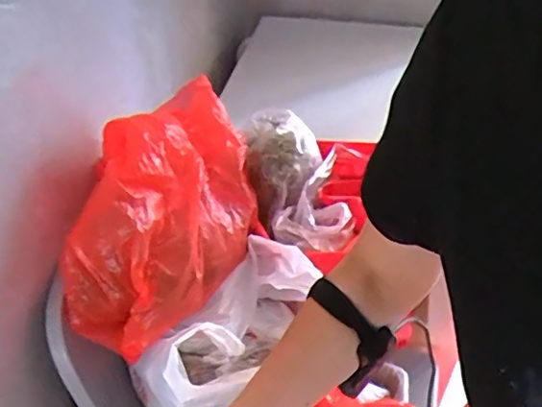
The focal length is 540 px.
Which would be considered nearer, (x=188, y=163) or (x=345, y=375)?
(x=345, y=375)

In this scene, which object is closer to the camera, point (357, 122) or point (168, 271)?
point (168, 271)

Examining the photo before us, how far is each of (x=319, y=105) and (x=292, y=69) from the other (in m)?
0.10

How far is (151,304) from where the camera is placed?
0.56 metres

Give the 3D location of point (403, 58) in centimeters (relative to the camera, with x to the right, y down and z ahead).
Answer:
(31.0, -34.1, 126.4)

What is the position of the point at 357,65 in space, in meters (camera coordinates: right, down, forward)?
(0.197, -0.316, 1.238)

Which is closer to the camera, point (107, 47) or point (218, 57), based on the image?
point (107, 47)

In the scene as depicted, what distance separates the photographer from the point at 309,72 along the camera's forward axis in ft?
3.87

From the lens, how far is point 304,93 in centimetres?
116.2

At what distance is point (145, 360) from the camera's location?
0.57m

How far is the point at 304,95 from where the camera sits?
116.3 cm

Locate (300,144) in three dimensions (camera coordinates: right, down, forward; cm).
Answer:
(3.7, -7.5, 68.6)

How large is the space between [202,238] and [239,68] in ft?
1.79

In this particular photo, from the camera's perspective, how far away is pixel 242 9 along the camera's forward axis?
1172mm

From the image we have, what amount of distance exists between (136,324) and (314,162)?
12.08 inches

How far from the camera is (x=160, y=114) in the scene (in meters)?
0.65

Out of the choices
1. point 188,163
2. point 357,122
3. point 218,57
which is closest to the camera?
point 188,163

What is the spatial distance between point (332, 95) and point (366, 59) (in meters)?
0.13

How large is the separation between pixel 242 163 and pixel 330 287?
22.3 centimetres

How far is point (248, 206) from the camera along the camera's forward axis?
2.146 feet

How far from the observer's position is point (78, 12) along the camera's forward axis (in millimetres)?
537

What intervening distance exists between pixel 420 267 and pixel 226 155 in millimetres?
287

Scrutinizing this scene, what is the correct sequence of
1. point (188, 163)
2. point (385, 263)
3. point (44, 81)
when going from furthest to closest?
point (188, 163) → point (44, 81) → point (385, 263)
